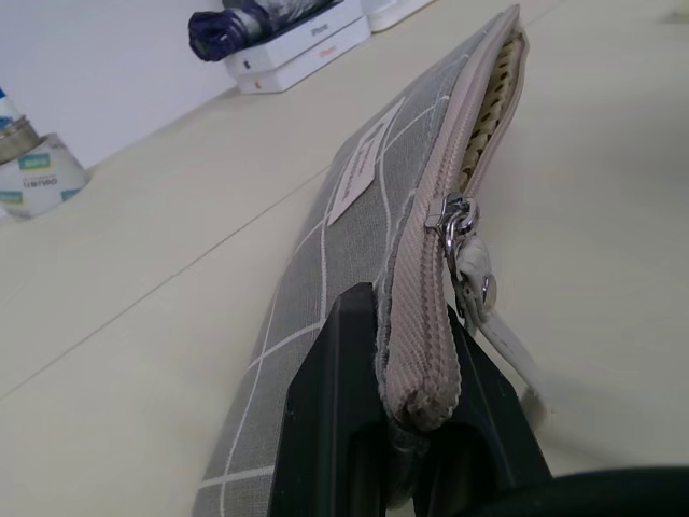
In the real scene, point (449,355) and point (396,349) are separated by 8 mm, point to point.
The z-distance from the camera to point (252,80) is 525 mm.
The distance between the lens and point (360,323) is 70 mm.
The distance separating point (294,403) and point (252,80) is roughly 534 mm.
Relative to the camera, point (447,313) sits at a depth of 69 mm.
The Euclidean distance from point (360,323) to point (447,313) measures 14 mm.
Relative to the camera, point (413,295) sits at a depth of 70 mm.
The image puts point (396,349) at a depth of 64 mm.
